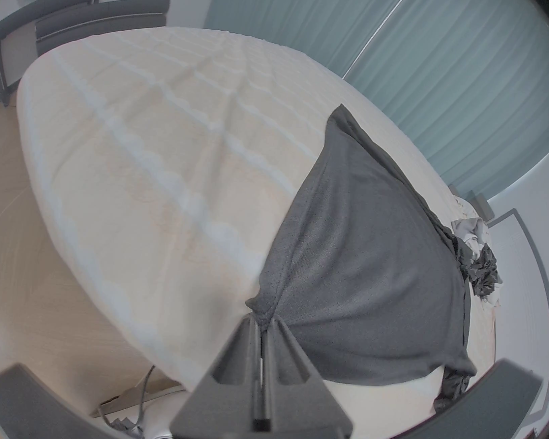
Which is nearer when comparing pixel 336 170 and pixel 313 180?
pixel 313 180

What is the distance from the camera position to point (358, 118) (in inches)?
16.79

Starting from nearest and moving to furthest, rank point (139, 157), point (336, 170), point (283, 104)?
point (139, 157)
point (336, 170)
point (283, 104)

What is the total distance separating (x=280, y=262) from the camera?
10.7 cm

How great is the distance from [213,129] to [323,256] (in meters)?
0.149

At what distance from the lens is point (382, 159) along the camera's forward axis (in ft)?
0.903

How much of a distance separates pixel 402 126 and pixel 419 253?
1.533 metres

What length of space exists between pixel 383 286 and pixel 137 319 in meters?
0.185

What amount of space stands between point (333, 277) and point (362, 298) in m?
0.033

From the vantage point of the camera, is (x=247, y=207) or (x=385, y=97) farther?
(x=385, y=97)

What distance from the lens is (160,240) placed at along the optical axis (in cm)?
8.8

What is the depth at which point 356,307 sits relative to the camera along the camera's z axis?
120 mm

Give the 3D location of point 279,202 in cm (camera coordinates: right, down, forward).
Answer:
(0.4, -1.3, 13.9)

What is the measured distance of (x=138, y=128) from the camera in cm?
11.5

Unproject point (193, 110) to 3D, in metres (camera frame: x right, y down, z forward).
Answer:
(-0.082, -0.115, 0.154)

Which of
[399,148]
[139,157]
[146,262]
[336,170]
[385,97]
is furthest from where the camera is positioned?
[385,97]

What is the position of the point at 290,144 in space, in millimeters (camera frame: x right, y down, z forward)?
(19, -86, 192)

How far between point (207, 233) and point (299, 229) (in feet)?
0.206

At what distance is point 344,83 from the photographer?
0.824 meters

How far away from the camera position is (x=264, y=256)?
11.1 cm

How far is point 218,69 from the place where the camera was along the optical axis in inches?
8.80

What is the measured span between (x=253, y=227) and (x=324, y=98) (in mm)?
411
